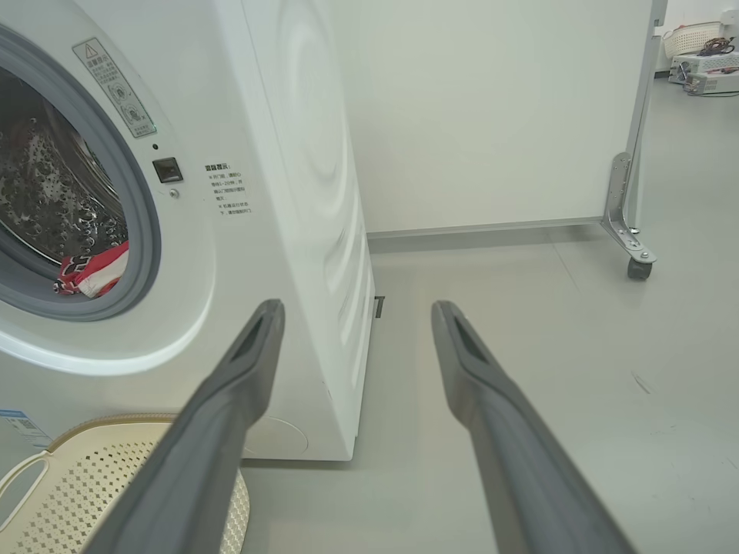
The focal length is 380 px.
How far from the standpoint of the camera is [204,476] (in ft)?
0.18

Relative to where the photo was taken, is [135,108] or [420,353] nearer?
[135,108]

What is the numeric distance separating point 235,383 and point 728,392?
2.462ft

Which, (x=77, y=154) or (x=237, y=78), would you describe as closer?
(x=237, y=78)

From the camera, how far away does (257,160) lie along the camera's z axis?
0.28 m

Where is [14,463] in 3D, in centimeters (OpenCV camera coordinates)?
(-59.6, 31.5, 56.9)

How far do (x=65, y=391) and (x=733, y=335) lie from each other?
1.02 meters

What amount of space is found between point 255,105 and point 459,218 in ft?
2.35

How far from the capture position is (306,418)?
457 millimetres

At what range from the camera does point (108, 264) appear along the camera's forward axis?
0.42 meters

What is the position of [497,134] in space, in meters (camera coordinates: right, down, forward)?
(0.264, -0.296, 0.799)

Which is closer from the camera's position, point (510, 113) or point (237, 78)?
point (237, 78)

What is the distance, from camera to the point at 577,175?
0.84 meters

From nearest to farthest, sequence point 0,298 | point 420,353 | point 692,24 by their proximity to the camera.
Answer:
point 0,298, point 420,353, point 692,24

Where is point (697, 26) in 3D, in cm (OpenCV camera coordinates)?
(185.4, -141.4, 213.2)

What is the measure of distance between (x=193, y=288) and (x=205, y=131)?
167 millimetres

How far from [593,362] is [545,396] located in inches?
4.59

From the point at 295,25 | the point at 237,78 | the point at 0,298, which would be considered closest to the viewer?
the point at 237,78

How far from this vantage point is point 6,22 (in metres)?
0.24

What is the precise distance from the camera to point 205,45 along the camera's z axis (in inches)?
9.31

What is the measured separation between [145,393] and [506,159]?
79.5cm

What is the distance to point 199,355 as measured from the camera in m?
0.40

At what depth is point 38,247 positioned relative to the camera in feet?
1.50
